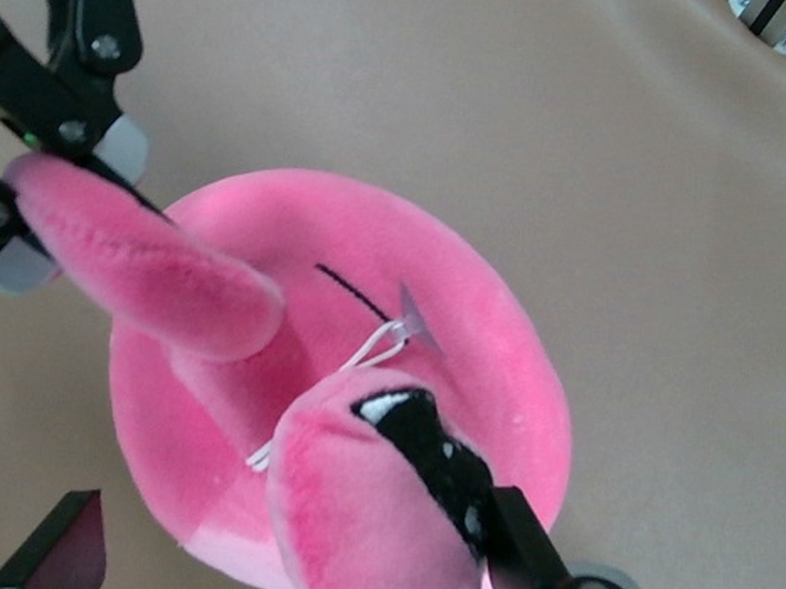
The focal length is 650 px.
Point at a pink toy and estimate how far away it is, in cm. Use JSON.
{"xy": [298, 463], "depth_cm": 14.2}
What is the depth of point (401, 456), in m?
0.144
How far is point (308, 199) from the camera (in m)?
0.207
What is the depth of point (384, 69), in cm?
61.8
